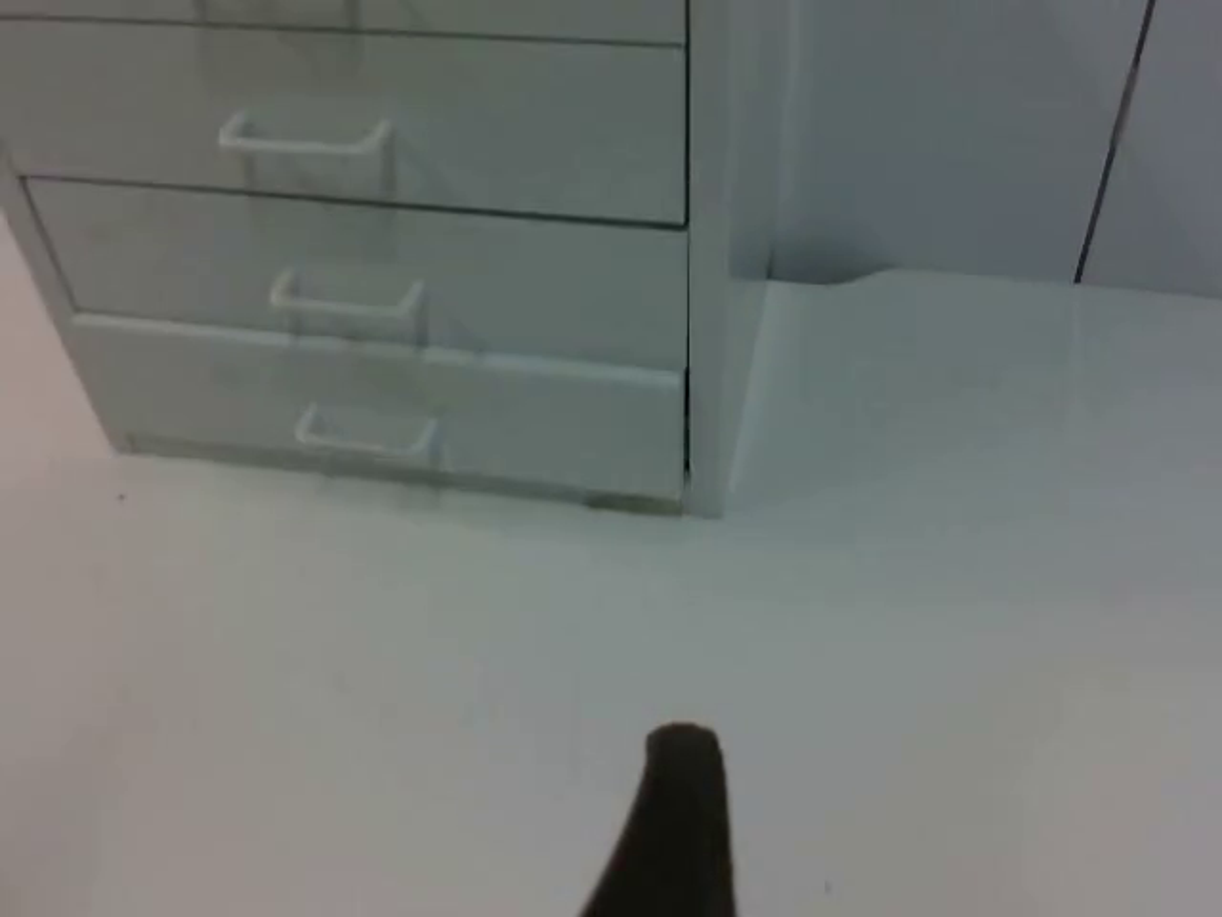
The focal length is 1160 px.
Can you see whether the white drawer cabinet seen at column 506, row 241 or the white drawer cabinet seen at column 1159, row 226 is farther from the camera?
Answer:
white drawer cabinet seen at column 1159, row 226
